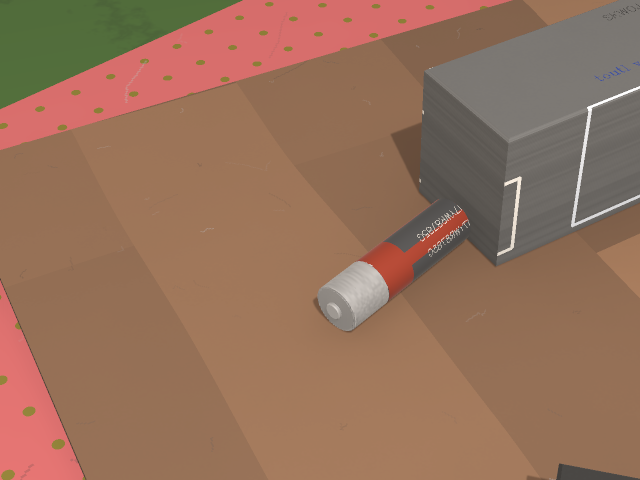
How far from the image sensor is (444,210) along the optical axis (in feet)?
1.134

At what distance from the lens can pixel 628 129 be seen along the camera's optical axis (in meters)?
0.342

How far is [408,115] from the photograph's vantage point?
15.91 inches

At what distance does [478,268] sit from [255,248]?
0.065 metres

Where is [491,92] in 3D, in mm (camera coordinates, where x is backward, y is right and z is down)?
(-333, 47, -41)

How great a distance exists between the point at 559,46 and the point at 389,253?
0.080 metres

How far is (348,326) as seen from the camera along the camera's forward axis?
0.327m

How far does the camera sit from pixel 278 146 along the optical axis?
0.393 metres

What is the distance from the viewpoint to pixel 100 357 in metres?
0.326

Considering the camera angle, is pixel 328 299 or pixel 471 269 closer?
pixel 328 299

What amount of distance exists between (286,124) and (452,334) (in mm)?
108

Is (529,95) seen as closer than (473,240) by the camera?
Yes

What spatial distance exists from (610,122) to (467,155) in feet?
0.133

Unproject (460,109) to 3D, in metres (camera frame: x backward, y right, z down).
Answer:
(-0.333, 0.039, -0.036)

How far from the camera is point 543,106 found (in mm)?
328

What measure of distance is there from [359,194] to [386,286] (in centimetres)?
5.3

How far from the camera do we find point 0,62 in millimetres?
1531

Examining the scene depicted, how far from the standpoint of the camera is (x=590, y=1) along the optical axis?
45.6 cm

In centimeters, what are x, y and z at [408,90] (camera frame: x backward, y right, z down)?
(-41.5, 3.0, -5.1)

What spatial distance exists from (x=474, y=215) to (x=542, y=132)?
0.036 metres
